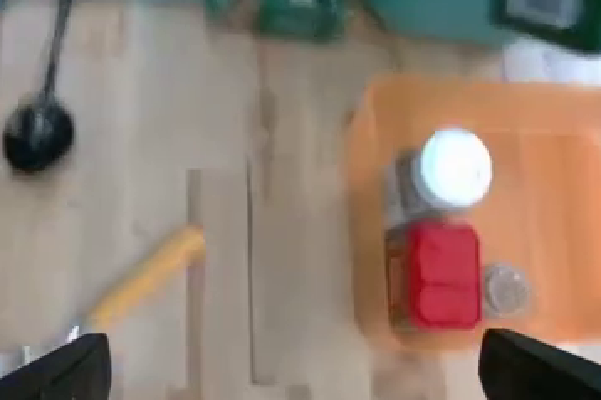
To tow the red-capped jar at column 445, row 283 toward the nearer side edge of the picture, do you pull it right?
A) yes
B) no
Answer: A) yes
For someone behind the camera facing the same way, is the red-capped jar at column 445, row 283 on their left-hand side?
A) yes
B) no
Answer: B) no
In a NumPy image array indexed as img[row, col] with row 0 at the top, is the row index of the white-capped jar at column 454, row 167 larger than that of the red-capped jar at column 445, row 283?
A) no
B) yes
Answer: A) no
